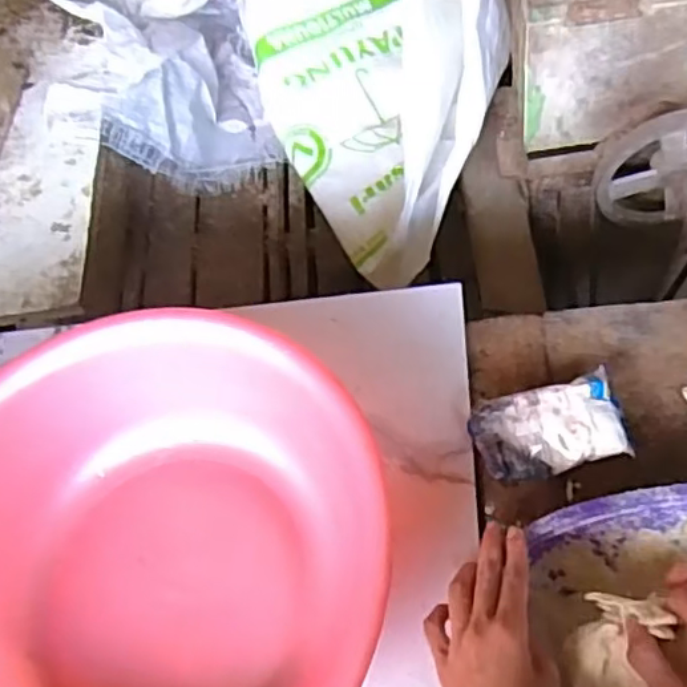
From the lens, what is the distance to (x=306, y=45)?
1265 mm

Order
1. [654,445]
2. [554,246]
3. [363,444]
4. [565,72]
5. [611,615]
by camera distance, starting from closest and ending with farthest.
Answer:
[611,615], [363,444], [654,445], [565,72], [554,246]

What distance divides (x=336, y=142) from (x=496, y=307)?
14.09 inches

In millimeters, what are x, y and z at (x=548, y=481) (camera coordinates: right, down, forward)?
(177, 120, 671)

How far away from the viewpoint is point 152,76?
1362mm

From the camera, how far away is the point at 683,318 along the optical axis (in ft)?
2.361

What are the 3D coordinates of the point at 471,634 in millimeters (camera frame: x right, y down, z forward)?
(89, 201, 539)

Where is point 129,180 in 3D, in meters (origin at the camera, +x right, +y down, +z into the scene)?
(-0.363, -0.280, 1.422)

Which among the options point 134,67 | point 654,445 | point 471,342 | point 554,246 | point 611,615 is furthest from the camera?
point 134,67

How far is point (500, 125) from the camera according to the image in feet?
3.578

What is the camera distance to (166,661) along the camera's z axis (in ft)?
2.222

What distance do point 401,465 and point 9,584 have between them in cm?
34.2

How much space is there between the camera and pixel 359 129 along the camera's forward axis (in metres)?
1.197

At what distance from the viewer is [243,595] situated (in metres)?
0.695

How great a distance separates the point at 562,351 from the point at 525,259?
1.116 ft

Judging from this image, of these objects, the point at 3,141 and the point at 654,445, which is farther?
the point at 3,141

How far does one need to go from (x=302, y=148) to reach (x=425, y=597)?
0.765 metres

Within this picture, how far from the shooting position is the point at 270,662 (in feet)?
2.187

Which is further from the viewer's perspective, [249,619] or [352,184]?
[352,184]

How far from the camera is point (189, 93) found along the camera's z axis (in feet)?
4.659

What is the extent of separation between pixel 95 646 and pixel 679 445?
1.719ft

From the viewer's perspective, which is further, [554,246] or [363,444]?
[554,246]

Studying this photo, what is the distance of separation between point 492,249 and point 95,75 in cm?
73.1
